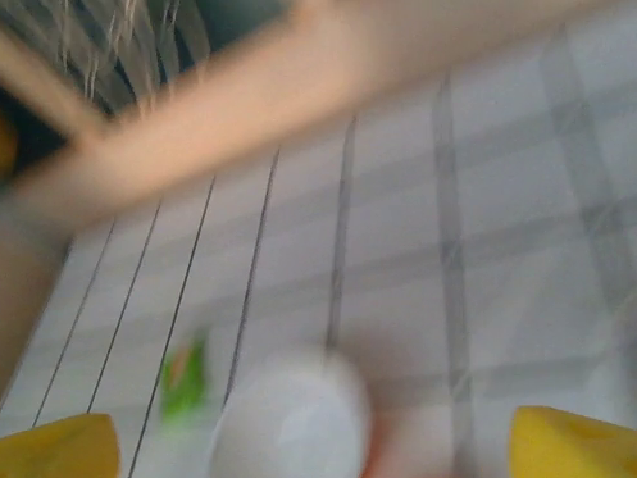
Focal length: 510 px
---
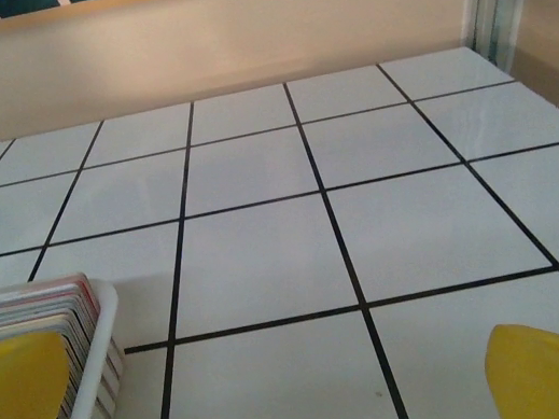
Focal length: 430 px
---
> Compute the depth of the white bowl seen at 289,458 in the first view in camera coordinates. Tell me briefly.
Approximately 34.1 cm.
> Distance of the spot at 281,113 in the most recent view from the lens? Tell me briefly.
39.6 cm.
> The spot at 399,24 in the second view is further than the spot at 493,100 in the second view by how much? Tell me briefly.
10.0 cm.
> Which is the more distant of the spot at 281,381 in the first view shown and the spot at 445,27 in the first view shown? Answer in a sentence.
I'd go with the spot at 445,27 in the first view shown.
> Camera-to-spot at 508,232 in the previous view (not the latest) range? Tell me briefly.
Approximately 36.9 cm.
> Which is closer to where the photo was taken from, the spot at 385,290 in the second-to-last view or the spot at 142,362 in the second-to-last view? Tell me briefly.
The spot at 385,290 in the second-to-last view is closer.
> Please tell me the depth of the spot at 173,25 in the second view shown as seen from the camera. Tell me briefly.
About 43.1 cm.
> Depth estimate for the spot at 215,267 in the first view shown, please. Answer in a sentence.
The camera is 54.3 cm from the spot at 215,267 in the first view shown.
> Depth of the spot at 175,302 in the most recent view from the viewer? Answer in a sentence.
The camera is 23.7 cm from the spot at 175,302 in the most recent view.
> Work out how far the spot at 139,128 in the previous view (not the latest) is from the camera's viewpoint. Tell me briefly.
Roughly 62.5 cm from the viewpoint.
